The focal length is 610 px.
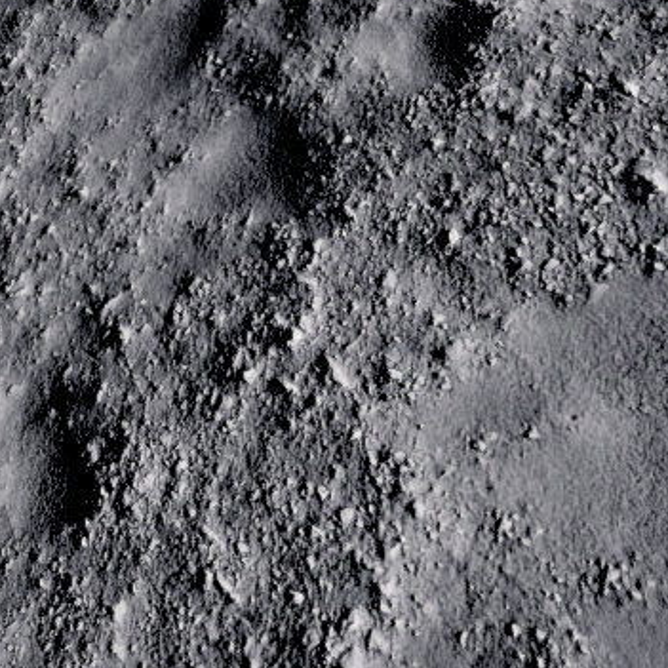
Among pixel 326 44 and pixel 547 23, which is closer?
pixel 547 23

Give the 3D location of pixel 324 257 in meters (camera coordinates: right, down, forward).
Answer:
(-0.07, -0.39, 3.28)

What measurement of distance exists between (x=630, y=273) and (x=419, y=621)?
5.55 feet

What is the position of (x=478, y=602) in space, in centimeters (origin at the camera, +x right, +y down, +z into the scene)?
(52, 101, 232)

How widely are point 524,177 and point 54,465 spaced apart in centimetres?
281

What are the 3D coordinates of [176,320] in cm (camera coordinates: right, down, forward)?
(-90, -7, 333)

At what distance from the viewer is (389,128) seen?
361 cm

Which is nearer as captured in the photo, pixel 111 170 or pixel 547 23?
pixel 547 23

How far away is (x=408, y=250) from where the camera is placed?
3.18 m

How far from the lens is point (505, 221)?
3120 mm

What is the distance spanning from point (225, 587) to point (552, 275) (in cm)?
199

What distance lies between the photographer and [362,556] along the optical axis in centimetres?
249

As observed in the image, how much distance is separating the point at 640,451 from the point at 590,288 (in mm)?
736

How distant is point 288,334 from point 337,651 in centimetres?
149

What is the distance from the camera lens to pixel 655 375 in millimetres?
2606

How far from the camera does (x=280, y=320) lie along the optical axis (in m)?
3.16

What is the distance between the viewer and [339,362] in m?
2.95

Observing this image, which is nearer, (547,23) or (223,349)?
(223,349)

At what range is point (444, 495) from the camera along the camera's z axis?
254 centimetres

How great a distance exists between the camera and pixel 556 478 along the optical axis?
249 centimetres

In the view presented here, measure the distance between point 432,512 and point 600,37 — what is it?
2.61 metres

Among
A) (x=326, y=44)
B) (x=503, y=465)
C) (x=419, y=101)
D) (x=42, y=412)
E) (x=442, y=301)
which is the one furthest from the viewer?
(x=326, y=44)

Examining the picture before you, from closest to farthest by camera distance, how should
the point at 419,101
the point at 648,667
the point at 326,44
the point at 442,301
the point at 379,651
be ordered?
the point at 648,667 < the point at 379,651 < the point at 442,301 < the point at 419,101 < the point at 326,44
